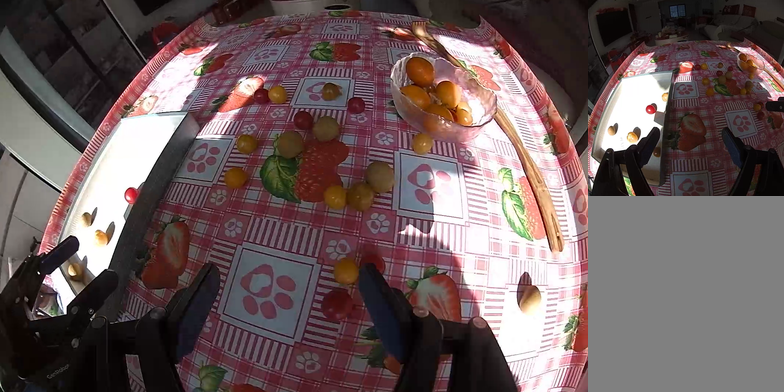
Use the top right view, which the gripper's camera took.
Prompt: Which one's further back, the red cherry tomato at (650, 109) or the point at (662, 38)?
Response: the point at (662, 38)

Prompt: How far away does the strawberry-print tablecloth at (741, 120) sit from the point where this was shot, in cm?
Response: 18.4 centimetres

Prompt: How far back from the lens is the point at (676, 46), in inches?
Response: 20.8 inches

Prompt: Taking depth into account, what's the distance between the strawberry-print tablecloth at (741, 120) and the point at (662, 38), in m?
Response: 1.914 metres

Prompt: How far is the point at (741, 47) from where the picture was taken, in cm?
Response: 50.1 centimetres

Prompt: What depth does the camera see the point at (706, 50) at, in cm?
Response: 44.9 centimetres

